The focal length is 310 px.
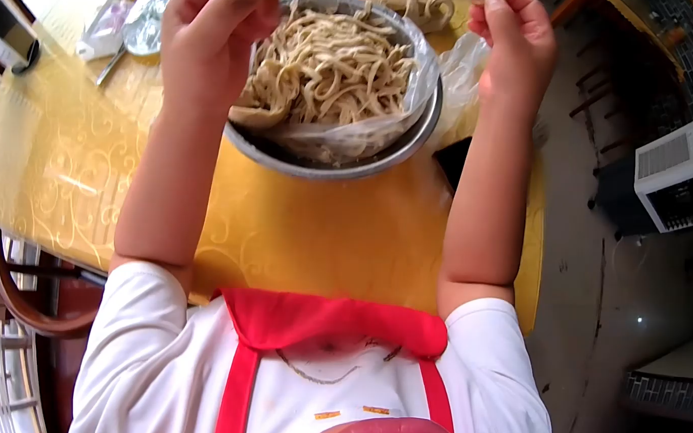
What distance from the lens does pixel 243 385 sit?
185mm

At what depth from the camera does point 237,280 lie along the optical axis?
0.359 m

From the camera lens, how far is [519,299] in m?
0.411

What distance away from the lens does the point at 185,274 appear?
1.004ft

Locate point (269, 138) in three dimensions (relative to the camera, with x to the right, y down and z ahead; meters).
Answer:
(-0.092, -0.094, 0.358)

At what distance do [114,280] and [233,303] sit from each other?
0.117 metres

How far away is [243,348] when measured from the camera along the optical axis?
215 mm

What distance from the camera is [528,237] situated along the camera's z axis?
1.401 ft

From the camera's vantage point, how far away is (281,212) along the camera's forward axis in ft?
1.243

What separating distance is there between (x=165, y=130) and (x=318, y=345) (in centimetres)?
21.5

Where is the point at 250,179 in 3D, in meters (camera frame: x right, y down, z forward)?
(-0.122, -0.046, 0.380)

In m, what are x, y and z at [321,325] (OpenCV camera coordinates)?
(-0.020, 0.091, 0.249)

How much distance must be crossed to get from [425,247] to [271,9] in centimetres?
32.9

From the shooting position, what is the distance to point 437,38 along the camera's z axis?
1.541 ft

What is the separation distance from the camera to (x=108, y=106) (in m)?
0.358
